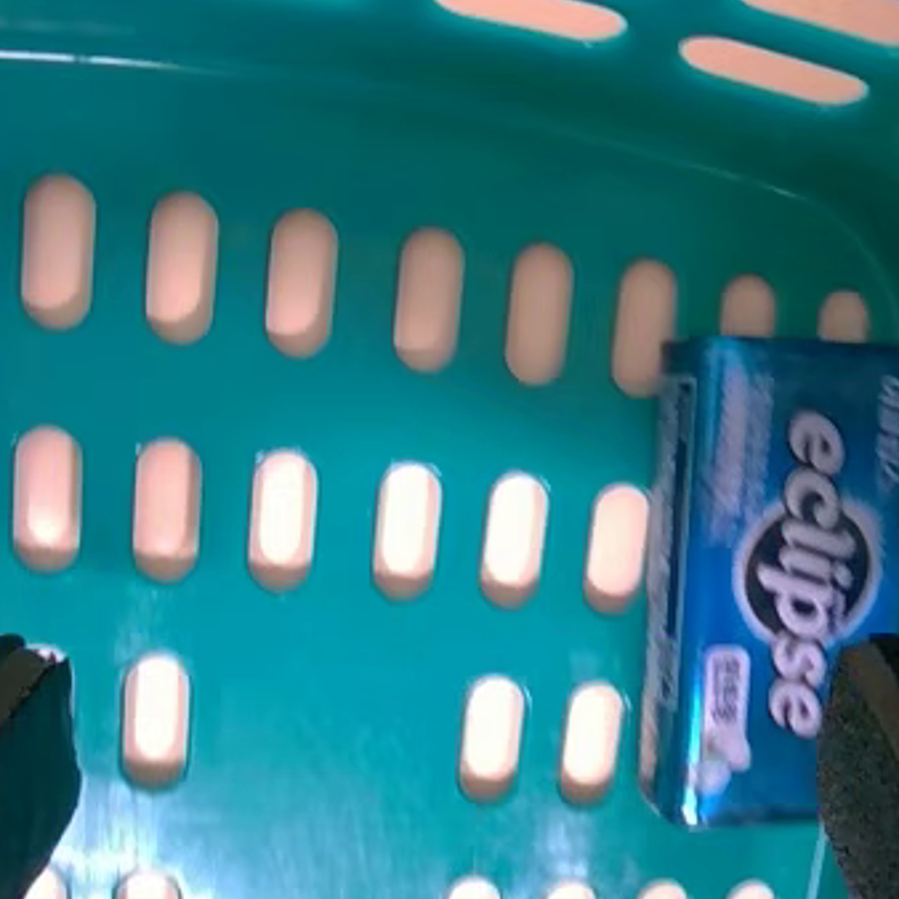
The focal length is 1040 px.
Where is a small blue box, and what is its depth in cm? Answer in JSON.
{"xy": [788, 437], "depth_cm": 15.7}
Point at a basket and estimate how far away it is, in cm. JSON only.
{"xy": [190, 317], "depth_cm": 16.1}
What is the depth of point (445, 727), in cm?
17.9
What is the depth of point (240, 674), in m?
0.17
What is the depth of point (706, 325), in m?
0.17
